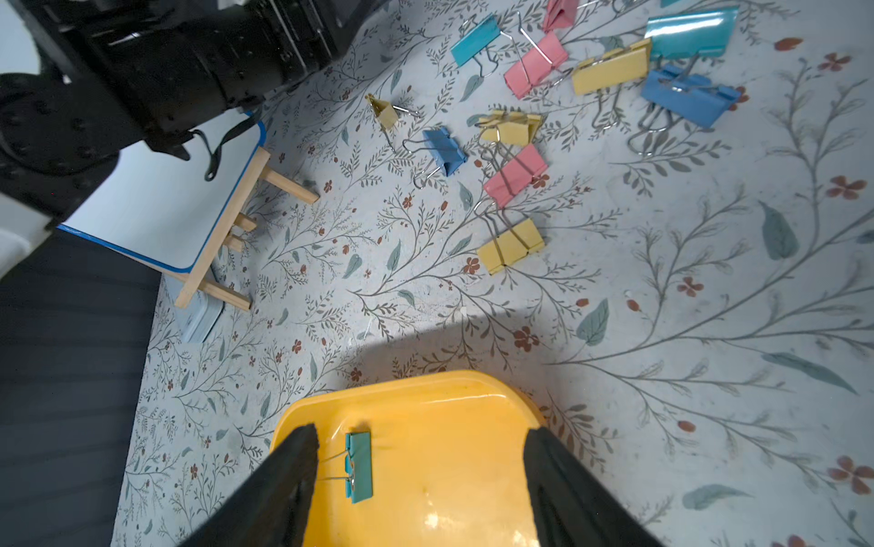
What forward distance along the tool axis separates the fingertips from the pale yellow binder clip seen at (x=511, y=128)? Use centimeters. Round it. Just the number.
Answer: 23
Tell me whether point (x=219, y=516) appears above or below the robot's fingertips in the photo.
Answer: Below.
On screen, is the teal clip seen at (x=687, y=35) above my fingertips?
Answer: Yep.
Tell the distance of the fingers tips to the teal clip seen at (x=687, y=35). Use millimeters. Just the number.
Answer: 306
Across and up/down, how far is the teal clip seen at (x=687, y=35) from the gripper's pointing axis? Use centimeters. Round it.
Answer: 19 right, 13 up
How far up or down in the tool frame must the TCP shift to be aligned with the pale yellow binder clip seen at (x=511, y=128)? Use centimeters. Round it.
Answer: 7 up
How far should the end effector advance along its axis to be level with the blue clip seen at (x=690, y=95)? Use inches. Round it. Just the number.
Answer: 7
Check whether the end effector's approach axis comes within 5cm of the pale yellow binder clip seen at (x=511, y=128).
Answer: Nope.
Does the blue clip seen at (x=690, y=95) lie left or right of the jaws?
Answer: right
